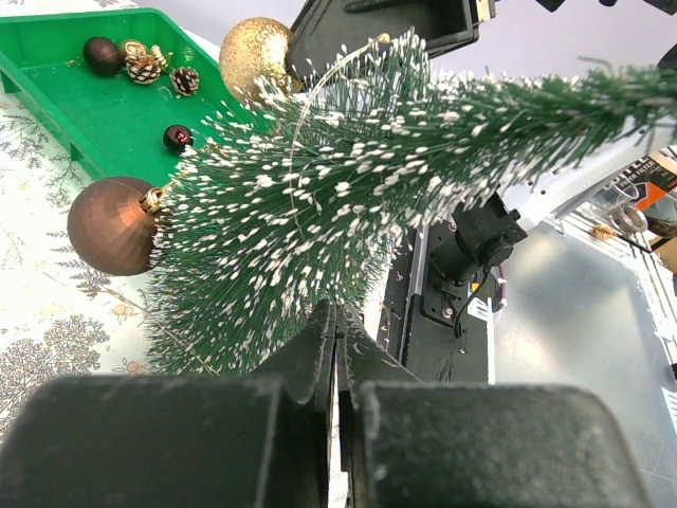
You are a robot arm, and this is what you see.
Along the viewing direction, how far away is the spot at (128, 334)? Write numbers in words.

Thirty-nine centimetres

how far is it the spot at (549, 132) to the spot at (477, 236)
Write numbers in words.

Forty-two centimetres

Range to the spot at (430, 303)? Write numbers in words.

Fifty-six centimetres

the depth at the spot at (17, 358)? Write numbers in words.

Thirty-five centimetres

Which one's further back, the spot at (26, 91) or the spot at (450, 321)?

The spot at (450, 321)

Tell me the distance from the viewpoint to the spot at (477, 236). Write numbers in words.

Fifty-one centimetres

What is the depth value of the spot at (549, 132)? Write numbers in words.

Eleven centimetres

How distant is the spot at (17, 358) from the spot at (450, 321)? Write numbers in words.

Forty-seven centimetres

